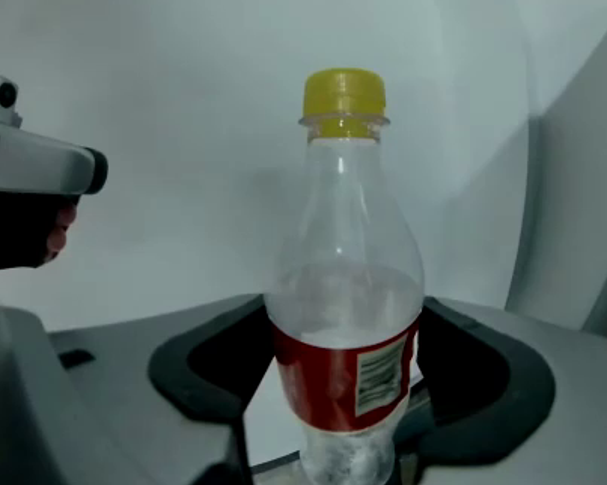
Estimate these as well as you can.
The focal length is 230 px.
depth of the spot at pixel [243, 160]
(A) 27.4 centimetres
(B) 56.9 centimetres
A
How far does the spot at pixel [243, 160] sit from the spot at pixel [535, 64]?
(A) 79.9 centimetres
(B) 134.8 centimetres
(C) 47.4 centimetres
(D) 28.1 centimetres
C
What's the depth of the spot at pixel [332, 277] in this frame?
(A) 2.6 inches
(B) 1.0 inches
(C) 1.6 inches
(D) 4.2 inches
A
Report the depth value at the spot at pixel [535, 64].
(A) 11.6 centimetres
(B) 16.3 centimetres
B
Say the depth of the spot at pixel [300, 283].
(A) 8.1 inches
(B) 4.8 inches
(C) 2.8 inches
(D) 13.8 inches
C
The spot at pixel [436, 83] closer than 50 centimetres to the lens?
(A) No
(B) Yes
B
